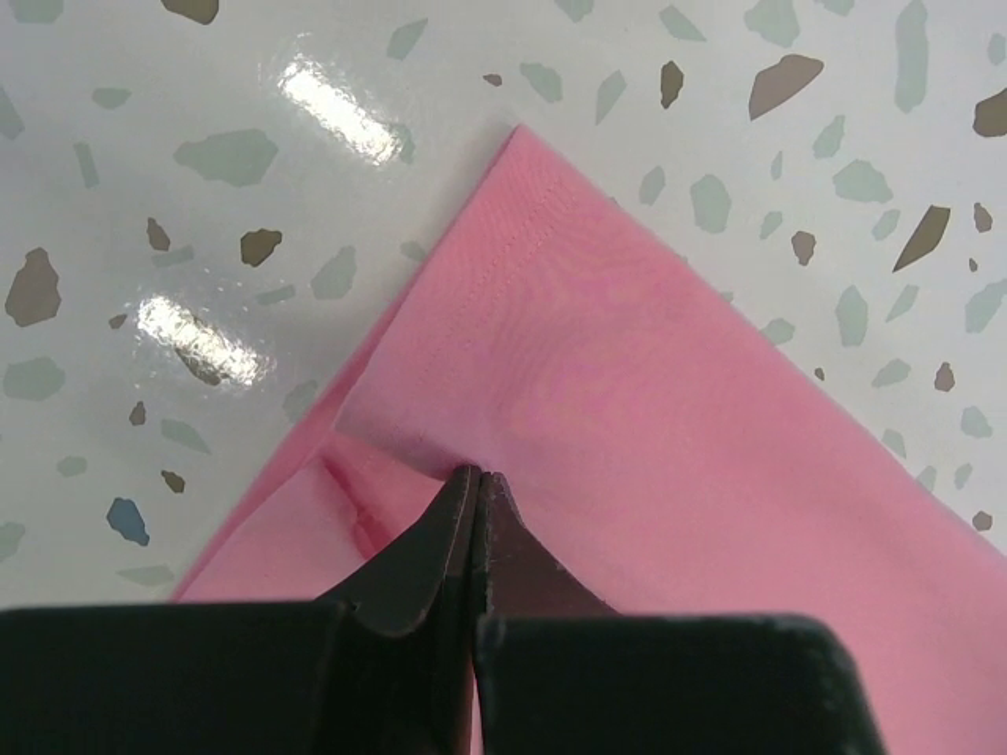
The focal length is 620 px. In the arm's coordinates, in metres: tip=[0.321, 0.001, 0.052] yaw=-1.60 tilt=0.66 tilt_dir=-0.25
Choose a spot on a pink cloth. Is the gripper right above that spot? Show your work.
Pink cloth: pixel (554, 353)
Where the gripper would land: (463, 437)
Error right in the picture ≈ 0.028 m
Error up in the picture ≈ 0.025 m
Picture right, in the arm's axes = (cos(yaw), sin(yaw)) = (cos(-1.60), sin(-1.60)) = (-0.029, -1.000)
Picture up, in the arm's axes = (-sin(yaw), cos(yaw)) = (1.000, -0.029)
Move = error right × picture right + error up × picture up = 0.028 × (-0.029, -1.000) + 0.025 × (1.000, -0.029) = (0.024, -0.029) m
Goal = tip + move = (0.321, 0.001) + (0.024, -0.029) = (0.345, -0.028) m
Distance to move = √(0.024² + (-0.029)²) = 0.038 m
Lined up (within 0.02 m)? 0.038 ≥ 0.02, so no
